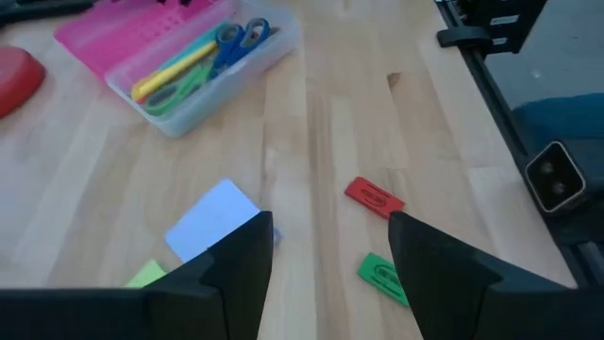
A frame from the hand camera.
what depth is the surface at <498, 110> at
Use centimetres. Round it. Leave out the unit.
30
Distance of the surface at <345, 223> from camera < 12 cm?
No.
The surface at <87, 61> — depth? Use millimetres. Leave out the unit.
393
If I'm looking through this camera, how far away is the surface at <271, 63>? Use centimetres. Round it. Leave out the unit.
38
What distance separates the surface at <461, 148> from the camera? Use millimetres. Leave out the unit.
283
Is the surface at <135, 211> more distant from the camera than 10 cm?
Yes.
